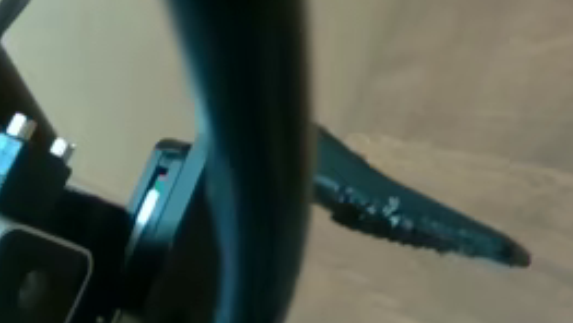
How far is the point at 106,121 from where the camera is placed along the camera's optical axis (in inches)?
38.67

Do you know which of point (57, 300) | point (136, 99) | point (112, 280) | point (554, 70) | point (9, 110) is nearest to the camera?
point (57, 300)

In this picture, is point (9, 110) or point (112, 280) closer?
point (112, 280)

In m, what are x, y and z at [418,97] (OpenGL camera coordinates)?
(0.155, 0.078, -0.862)

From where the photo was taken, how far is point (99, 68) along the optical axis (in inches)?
38.24

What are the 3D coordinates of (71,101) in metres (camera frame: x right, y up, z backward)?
(-0.301, 0.084, -0.965)

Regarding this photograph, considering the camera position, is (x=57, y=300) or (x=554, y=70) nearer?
(x=57, y=300)

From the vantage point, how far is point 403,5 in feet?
3.444

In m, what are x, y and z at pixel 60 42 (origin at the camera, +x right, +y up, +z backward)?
(-0.313, 0.165, -0.952)

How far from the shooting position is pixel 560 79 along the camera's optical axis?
0.610 meters

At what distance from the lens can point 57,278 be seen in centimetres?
16.3

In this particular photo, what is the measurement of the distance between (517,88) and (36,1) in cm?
63.2

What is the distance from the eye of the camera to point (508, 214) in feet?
1.954

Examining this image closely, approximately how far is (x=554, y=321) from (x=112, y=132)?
0.665 metres

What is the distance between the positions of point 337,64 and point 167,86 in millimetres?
258

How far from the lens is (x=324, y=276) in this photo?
2.908 ft

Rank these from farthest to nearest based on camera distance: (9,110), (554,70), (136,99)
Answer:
(136,99) > (554,70) > (9,110)

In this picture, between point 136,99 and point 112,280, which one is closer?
point 112,280

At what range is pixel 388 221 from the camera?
178mm

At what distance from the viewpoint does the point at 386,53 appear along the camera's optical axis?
1.031 meters

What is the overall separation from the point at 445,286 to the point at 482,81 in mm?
223

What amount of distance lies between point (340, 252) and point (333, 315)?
9.0cm

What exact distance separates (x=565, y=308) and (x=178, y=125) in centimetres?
63.7
